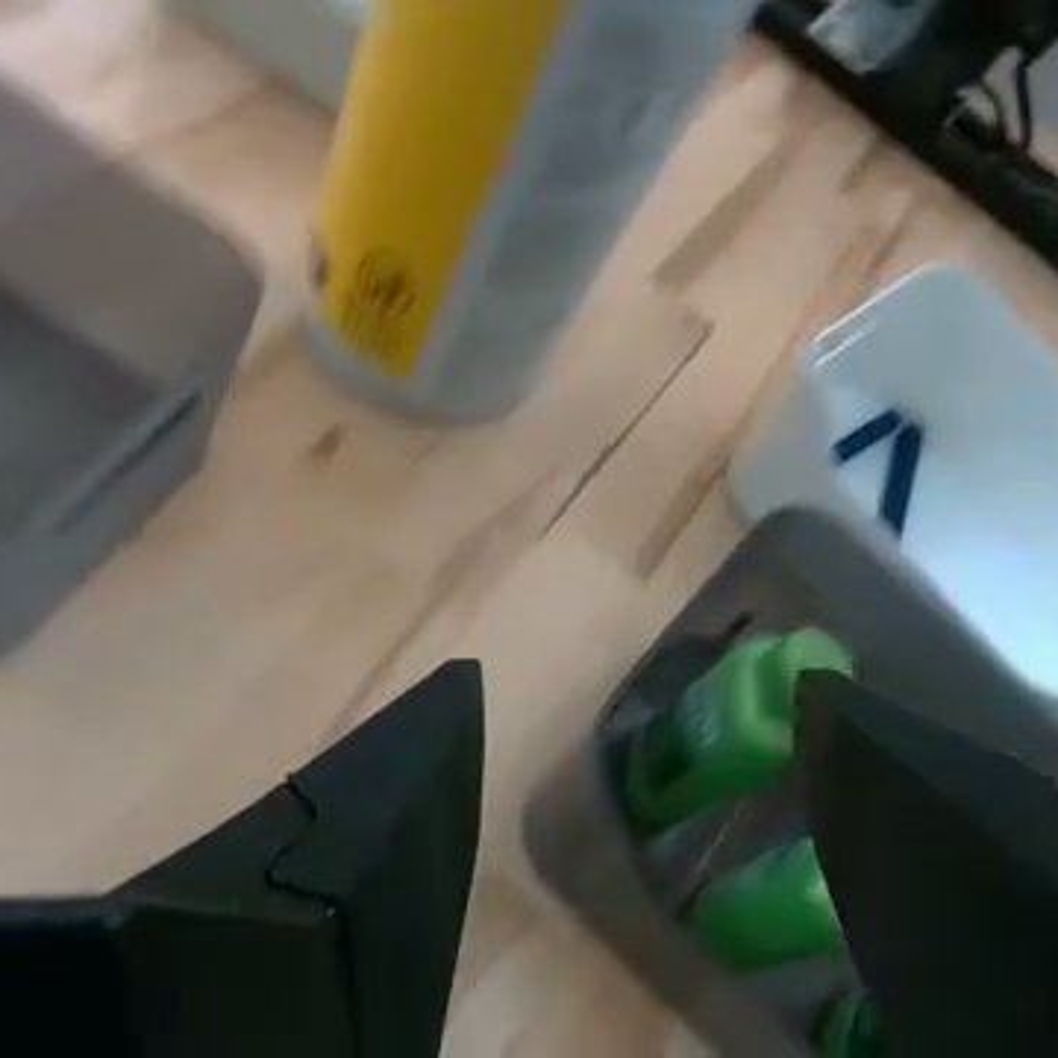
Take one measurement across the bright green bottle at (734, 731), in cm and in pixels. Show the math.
Actual span ≈ 3.7 cm
Opposite edges: (693, 686), (775, 775)
Apparent span = √((775 − 693)² + (775 − 686)²) = 121 px
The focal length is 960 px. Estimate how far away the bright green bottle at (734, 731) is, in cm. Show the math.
Depth = focal length × actual span / apparent span = 960 × 3.7 / 121 = 29.4 cm
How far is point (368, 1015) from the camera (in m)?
0.07
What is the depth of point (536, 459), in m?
0.39
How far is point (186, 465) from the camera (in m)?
0.32
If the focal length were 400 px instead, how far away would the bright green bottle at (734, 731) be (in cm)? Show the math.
Depth = focal length × actual span / apparent span = 400 × 3.7 / 121 = 12.2 cm
